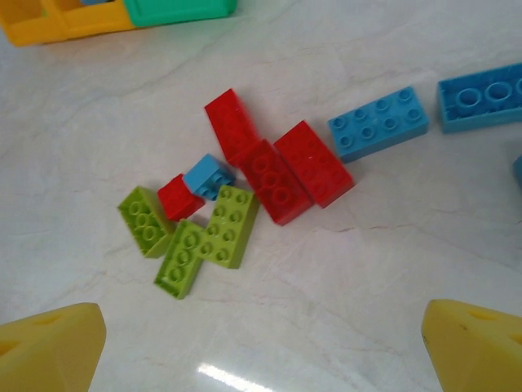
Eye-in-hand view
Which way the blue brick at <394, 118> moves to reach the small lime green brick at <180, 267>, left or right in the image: left.
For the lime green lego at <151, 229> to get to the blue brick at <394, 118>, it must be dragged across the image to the right.
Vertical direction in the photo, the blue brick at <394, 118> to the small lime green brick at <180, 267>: down.
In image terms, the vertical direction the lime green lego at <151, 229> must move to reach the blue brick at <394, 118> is up.
